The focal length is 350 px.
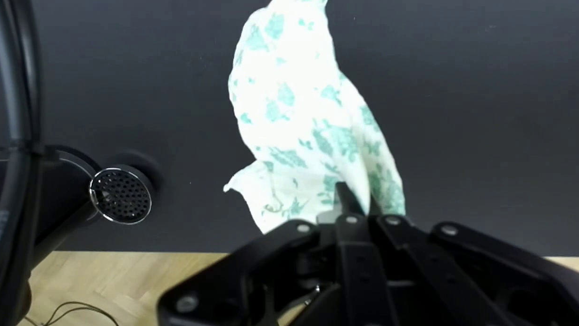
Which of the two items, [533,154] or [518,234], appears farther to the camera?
[518,234]

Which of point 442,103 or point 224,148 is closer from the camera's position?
point 442,103

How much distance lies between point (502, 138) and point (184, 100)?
1.416ft

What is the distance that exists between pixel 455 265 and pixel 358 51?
0.379 m

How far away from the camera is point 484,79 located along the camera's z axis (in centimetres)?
43.8

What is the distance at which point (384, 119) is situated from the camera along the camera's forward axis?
464 millimetres

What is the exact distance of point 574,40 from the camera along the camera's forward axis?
1.363 ft

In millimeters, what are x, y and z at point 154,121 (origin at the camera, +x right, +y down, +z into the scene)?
(-188, -58, 483)

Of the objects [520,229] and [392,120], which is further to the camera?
[520,229]

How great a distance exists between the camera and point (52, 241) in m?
0.428

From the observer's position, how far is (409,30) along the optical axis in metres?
0.420

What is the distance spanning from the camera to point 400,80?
444 millimetres

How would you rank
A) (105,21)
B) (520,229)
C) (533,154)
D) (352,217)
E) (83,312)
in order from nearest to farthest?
(352,217), (105,21), (533,154), (520,229), (83,312)

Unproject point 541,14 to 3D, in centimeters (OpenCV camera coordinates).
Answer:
(29.6, -17.3, 40.7)

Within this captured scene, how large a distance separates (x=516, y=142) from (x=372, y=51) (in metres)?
0.235

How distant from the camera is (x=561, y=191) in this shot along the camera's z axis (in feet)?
1.612

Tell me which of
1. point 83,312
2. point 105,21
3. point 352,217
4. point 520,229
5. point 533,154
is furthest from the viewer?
point 83,312

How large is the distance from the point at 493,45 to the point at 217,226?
17.86 inches

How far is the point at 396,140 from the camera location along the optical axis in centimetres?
47.6

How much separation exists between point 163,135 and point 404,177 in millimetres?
348

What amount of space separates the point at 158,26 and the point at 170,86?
74mm

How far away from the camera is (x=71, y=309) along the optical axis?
1.662 metres

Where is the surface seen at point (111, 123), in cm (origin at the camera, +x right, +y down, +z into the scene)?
(-25.1, -5.6, 48.8)
